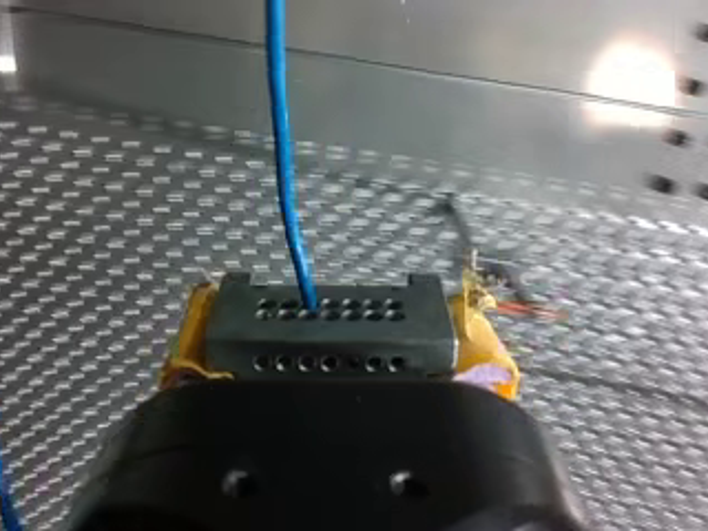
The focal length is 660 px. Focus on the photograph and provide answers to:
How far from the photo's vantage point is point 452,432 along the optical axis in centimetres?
8.0

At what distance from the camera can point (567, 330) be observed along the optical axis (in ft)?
1.533

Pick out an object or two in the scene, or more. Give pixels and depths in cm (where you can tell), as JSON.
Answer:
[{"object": "blue cable", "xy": [286, 167]}, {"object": "black connector", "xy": [326, 321], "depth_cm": 11.4}, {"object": "perforated counter", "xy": [82, 242], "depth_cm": 44.9}]

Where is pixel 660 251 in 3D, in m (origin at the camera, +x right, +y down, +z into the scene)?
(0.201, -0.009, 0.445)

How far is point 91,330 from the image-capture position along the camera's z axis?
0.474 metres

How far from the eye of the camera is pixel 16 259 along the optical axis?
0.454 m

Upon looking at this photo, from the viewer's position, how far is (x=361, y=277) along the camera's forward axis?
45.6 cm

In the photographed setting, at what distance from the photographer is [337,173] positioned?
42.9 centimetres

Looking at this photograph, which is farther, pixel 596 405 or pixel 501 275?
pixel 596 405

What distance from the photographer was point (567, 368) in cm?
47.8

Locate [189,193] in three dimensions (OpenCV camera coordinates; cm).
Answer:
(-10.9, -4.8, 43.5)

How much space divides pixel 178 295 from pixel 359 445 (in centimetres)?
40.5

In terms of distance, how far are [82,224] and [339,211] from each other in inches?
6.87

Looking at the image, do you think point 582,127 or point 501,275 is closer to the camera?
point 582,127

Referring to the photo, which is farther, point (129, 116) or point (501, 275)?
point (501, 275)

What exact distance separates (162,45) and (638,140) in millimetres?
298

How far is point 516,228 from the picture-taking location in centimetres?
44.1

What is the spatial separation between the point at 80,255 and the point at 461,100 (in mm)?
275
